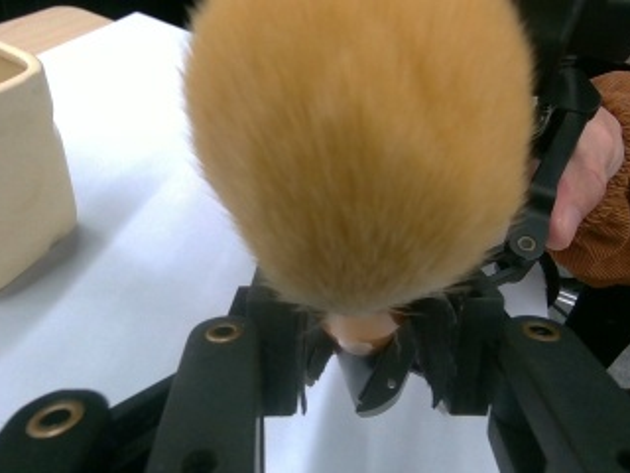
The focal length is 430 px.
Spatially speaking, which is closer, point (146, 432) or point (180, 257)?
point (146, 432)

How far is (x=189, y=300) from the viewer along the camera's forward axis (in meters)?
0.256

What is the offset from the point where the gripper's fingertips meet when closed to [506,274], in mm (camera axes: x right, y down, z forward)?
(48, 4, 16)

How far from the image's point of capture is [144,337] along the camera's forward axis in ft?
0.766

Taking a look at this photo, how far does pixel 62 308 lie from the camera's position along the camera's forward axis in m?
0.235

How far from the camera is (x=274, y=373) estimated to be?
78 millimetres

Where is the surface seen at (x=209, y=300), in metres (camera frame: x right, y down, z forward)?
(-0.064, 0.039, 0.259)

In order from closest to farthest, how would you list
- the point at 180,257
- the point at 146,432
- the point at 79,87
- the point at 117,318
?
the point at 146,432 < the point at 117,318 < the point at 180,257 < the point at 79,87

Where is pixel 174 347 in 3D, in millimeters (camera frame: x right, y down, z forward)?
(-77, 61, 233)

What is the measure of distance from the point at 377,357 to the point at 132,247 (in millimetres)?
219

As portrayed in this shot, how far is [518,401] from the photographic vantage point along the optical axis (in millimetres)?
63

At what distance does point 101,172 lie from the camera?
1.030 ft

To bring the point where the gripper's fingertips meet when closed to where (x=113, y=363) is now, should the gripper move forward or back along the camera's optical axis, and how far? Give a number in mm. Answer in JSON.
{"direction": "forward", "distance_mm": 107}

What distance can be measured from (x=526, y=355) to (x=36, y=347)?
23.4 centimetres

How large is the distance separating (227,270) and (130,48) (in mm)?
312

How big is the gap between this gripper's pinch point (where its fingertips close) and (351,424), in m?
0.145

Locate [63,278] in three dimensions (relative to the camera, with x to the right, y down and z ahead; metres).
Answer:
(-0.146, 0.025, 0.248)

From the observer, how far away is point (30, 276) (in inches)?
9.57

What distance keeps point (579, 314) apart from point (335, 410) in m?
0.369

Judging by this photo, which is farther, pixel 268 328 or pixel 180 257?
pixel 180 257

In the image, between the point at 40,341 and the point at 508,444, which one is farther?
the point at 40,341

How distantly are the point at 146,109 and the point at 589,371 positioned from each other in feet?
1.297

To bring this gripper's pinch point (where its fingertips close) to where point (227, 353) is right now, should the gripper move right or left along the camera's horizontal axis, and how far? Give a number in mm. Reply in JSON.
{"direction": "left", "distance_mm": 24}

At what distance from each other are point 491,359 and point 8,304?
0.817 feet

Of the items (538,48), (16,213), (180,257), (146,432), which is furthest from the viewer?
(180,257)

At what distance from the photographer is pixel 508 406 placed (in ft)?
0.231

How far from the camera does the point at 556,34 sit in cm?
11.8
